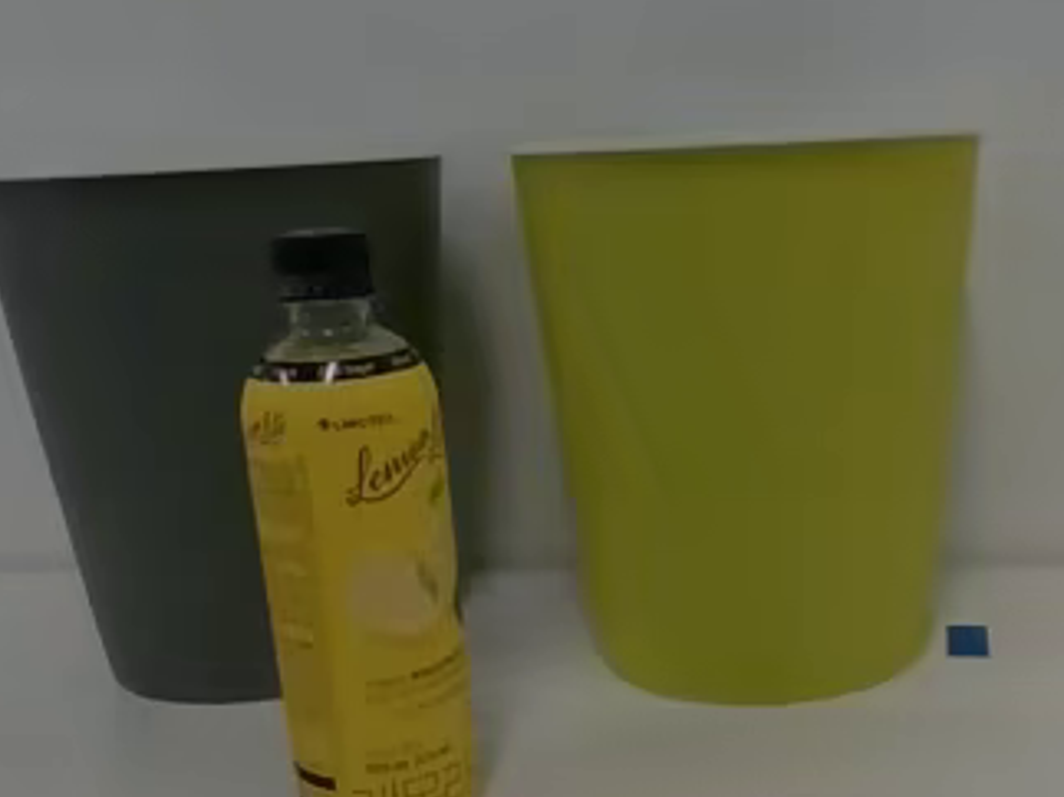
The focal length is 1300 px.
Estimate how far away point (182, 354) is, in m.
0.503
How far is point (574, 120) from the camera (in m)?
0.657
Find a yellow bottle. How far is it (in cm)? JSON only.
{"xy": [347, 466], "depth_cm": 40.4}
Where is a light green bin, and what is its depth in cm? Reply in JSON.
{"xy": [759, 406], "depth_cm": 49.5}
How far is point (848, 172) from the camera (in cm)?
46.5
